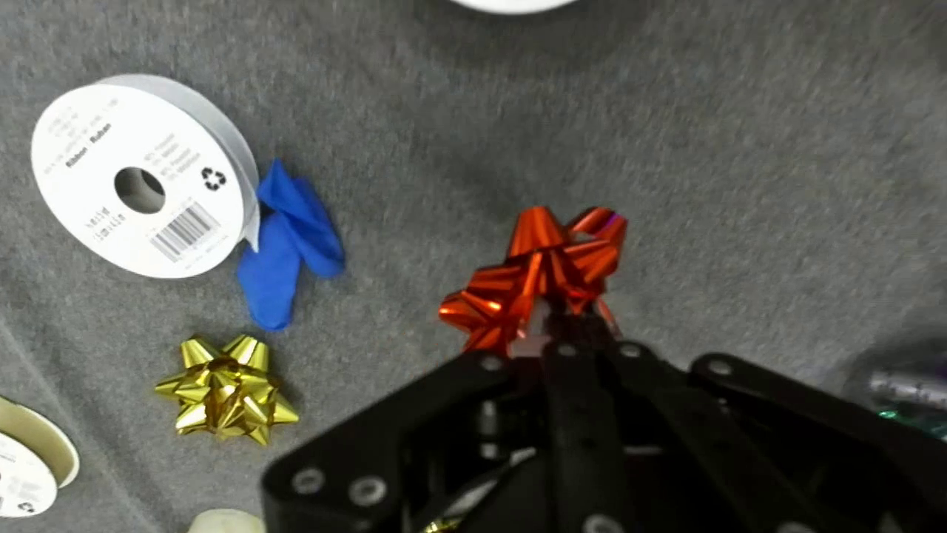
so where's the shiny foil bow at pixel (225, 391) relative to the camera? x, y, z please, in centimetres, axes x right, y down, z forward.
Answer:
(-12.1, 5.9, 26.5)
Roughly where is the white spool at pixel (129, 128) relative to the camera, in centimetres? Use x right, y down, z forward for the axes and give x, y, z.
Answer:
(-12.8, -5.2, 20.2)
